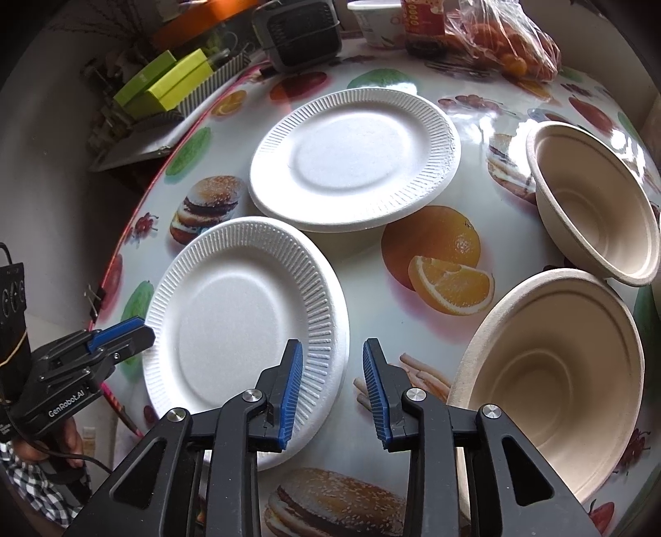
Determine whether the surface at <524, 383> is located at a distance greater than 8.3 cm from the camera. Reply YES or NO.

YES

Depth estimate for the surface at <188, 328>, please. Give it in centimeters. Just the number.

17.4

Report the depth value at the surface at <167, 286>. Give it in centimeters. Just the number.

18.1

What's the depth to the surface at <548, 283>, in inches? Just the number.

3.3

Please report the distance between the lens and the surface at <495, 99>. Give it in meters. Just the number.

0.184

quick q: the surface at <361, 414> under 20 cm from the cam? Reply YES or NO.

YES

